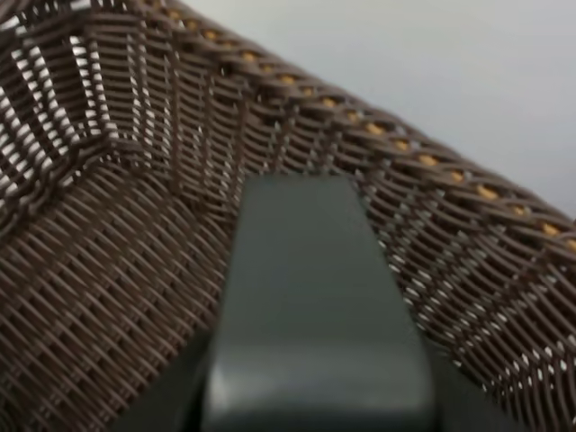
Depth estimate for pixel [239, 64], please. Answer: 22.4cm
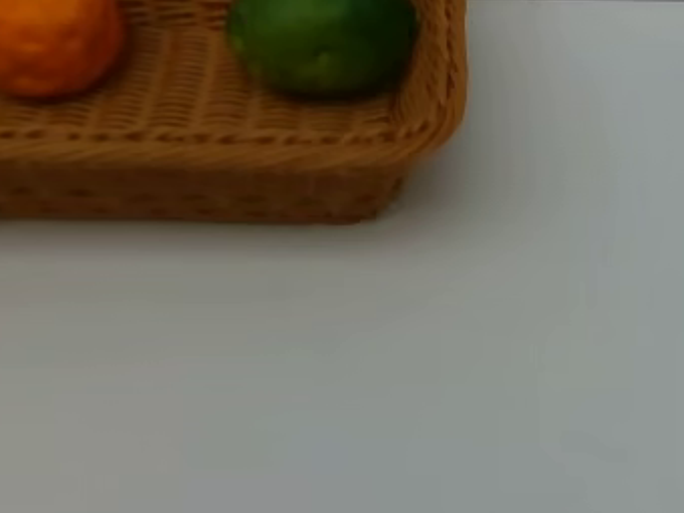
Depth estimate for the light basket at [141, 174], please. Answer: 51.2cm
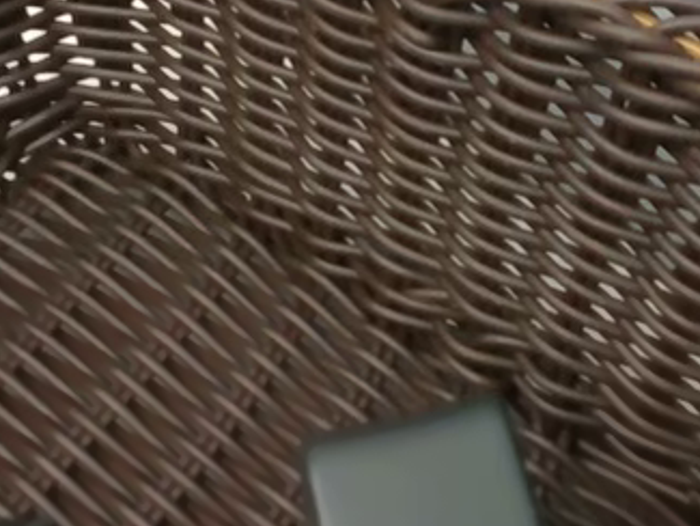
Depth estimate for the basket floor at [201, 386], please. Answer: 29.4cm
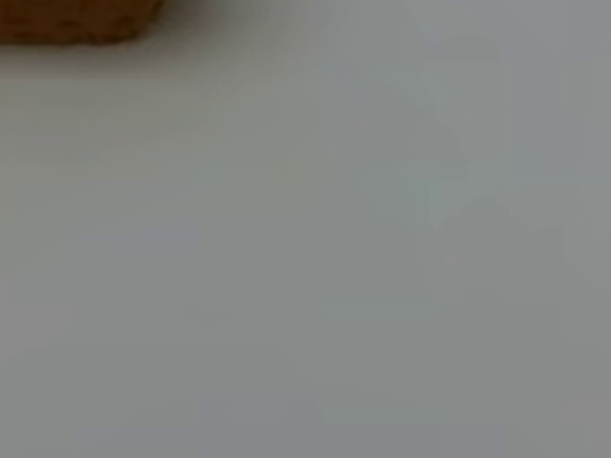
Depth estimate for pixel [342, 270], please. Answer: 46.4cm
